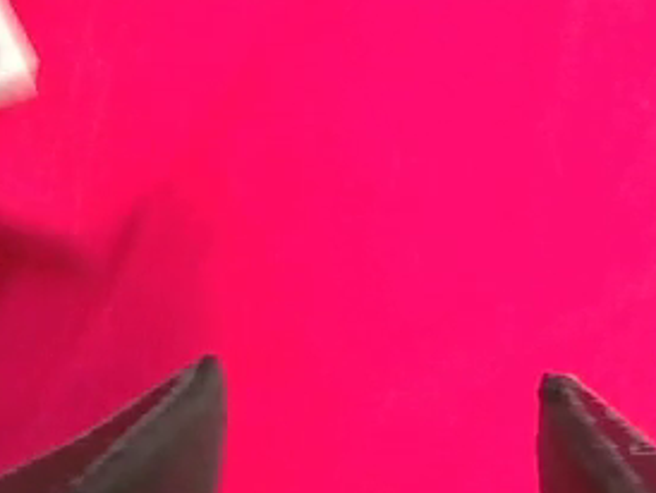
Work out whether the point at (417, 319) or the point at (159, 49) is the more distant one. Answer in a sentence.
The point at (417, 319) sits farther back.
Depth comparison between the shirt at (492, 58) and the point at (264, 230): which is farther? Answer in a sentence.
It would be the shirt at (492, 58).
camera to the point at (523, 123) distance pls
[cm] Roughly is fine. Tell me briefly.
Looks like 32 cm.
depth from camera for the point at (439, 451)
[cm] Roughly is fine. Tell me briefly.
28 cm.
